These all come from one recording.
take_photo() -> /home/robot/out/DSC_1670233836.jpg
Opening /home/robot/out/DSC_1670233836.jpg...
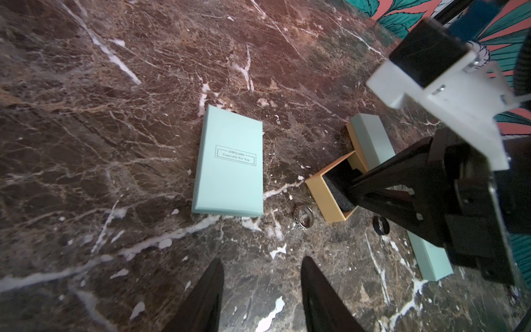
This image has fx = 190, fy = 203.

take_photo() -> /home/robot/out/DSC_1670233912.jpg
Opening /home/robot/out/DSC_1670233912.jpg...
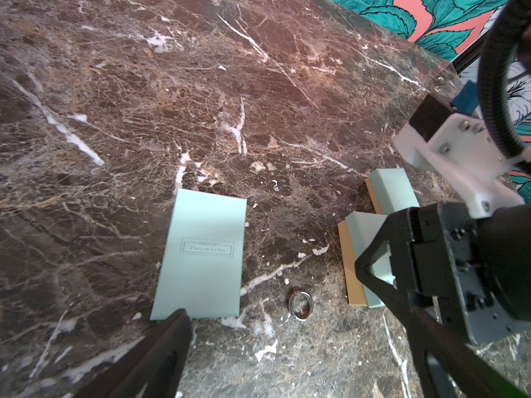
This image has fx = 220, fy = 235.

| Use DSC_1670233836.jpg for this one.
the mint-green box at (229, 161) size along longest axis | 3 inches. |
